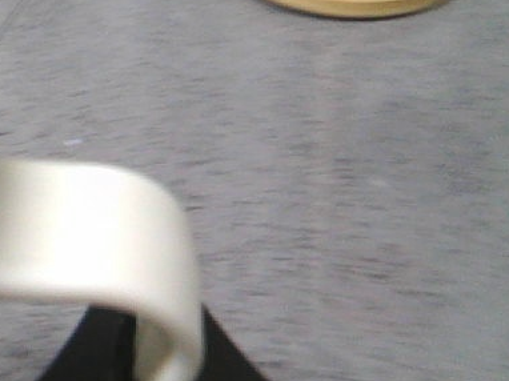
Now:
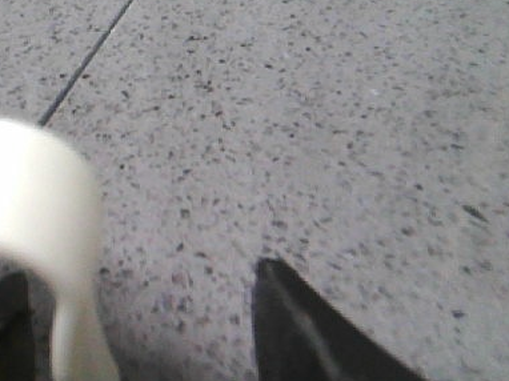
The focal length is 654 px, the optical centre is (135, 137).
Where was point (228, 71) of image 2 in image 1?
hidden
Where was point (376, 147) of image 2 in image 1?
hidden
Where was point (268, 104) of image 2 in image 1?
hidden
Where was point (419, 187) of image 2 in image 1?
hidden
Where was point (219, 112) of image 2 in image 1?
hidden
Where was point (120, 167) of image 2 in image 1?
out of view
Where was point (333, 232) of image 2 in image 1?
hidden
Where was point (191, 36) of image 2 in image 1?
out of view
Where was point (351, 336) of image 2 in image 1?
on the gripper
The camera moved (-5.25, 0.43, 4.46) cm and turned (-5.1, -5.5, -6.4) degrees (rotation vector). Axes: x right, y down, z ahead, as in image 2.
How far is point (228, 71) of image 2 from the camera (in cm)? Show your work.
Same point in image 1: hidden, so can't triangulate
Estimated depth ≈ 21.6 cm
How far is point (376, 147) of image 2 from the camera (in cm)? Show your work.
Same point in image 1: hidden, so can't triangulate
Estimated depth ≈ 18.7 cm
